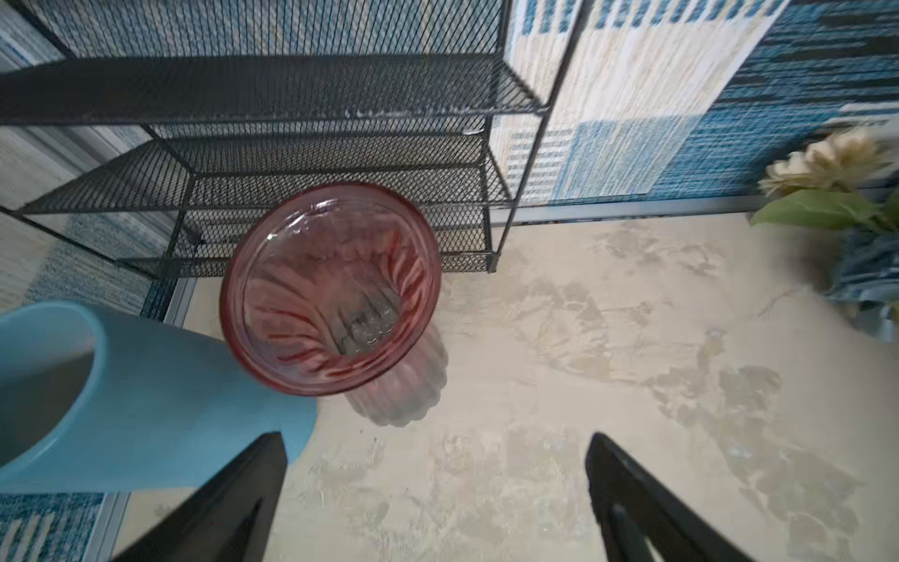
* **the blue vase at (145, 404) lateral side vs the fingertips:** Left
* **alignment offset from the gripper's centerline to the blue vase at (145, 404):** 13.4 cm left, 2.9 cm down
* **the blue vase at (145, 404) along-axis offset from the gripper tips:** 4.2 cm
